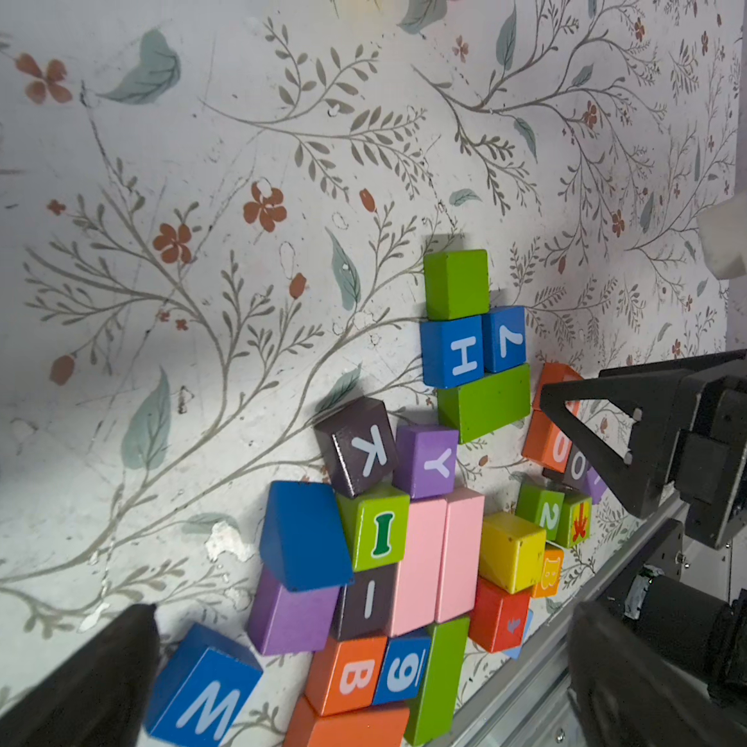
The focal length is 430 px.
Along the camera's depth axis, the green block at pixel [457, 271] relative to the floral table cover at pixel [119, 210] is farther.
If the floral table cover at pixel [119, 210] were picked up and set down at the green block at pixel [457, 271], it would have traveled across the image to the right.
